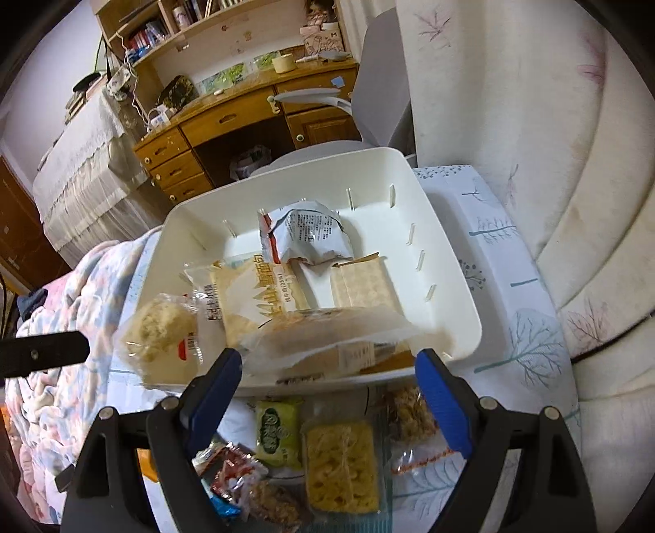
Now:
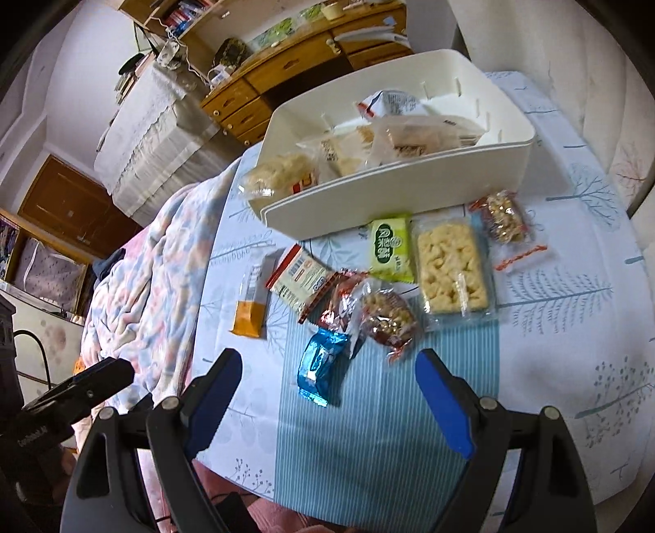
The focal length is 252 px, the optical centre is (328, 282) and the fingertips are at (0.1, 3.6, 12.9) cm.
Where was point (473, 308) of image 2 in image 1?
[362, 513]
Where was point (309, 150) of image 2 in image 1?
[192, 297]
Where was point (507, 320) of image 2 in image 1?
[401, 507]
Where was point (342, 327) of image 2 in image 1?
[234, 499]
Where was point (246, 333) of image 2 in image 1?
[147, 473]
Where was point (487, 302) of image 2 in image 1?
[378, 507]
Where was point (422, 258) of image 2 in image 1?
[309, 462]
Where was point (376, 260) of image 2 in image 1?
[261, 449]
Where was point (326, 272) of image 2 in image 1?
[215, 442]
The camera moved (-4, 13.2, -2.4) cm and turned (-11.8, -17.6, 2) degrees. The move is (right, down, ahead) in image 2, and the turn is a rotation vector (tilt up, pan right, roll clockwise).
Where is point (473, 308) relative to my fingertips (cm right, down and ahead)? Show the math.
In image 1: (362, 513)
Lens distortion: too large to triangulate
Estimated depth ≈ 18.0 cm
Right of the camera ≈ 11.8 cm
Down from the camera ≈ 2.1 cm
From the fingertips = (right, down, depth) − fingertips = (11.8, 2.1, 18.0) − (0.1, 3.6, 12.9) = (11.7, -1.5, 5.1) cm
If I closed now, would that point be between the fingertips? no
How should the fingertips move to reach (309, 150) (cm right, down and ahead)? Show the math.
In image 1: (192, 297)
Lens distortion: too large to triangulate
Estimated depth ≈ 26.7 cm
Right of the camera ≈ -2.3 cm
Down from the camera ≈ -15.6 cm
From the fingertips = (right, down, depth) − fingertips = (-2.3, -15.6, 26.7) − (0.1, 3.6, 12.9) = (-2.4, -19.2, 13.8) cm
If I closed now, would that point be between the fingertips? no
